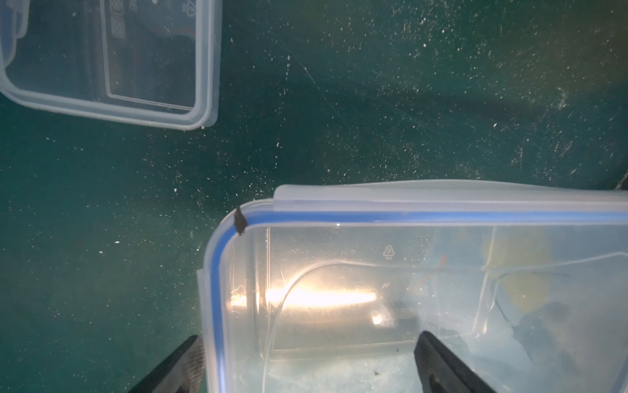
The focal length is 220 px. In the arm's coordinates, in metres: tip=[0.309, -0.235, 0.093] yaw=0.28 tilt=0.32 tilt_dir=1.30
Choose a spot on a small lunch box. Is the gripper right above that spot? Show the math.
Small lunch box: at (102, 61)
Going straight down, the gripper lands at: (293, 257)
Gap right in the picture ≈ -0.110 m
Gap up in the picture ≈ 0.124 m
Picture right, in the arm's axes = (cos(yaw), sin(yaw)) = (cos(0.28), sin(0.28)) = (0.961, 0.276)
Picture up, in the arm's axes = (-sin(yaw), cos(yaw)) = (-0.276, 0.961)
Move = gap right × picture right + gap up × picture up = -0.110 × (0.961, 0.276) + 0.124 × (-0.276, 0.961) = (-0.140, 0.089) m
New position = tip + move = (0.309, -0.235) + (-0.140, 0.089) = (0.169, -0.146) m
Distance to move = √((-0.140)² + 0.089²) = 0.166 m
Lined up (within 0.02 m)? 0.166 ≥ 0.02, so no
